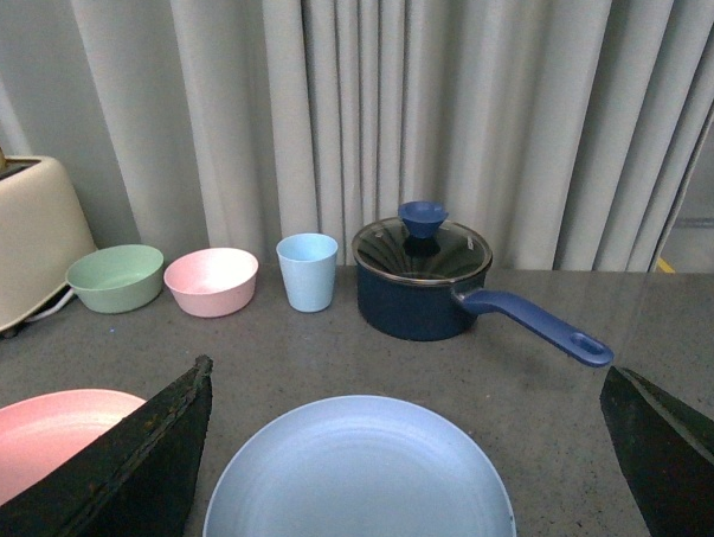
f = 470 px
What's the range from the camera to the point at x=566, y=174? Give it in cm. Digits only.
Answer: 62.2
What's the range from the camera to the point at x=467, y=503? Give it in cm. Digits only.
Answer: 36.3
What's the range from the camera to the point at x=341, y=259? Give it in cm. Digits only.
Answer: 71.3
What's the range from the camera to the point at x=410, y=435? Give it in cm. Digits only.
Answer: 41.8
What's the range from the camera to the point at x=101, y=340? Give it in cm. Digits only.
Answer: 55.8
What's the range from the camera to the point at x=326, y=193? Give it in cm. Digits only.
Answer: 65.3
